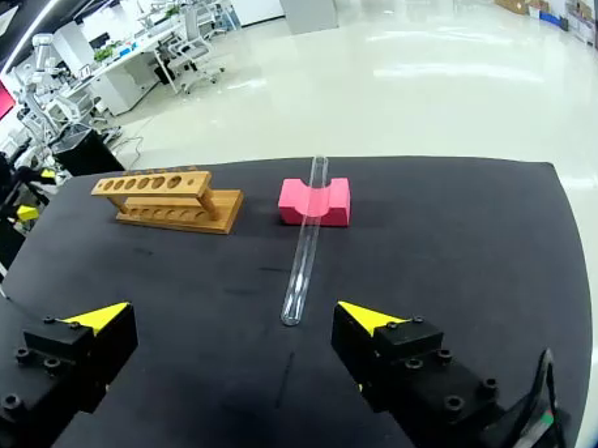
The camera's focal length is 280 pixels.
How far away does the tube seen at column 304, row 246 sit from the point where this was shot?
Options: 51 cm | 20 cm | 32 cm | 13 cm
32 cm
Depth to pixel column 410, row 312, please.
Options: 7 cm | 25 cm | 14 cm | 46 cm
25 cm
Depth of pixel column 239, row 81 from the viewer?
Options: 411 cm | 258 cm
258 cm
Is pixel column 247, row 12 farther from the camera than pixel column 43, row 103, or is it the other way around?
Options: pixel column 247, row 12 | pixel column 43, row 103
pixel column 247, row 12
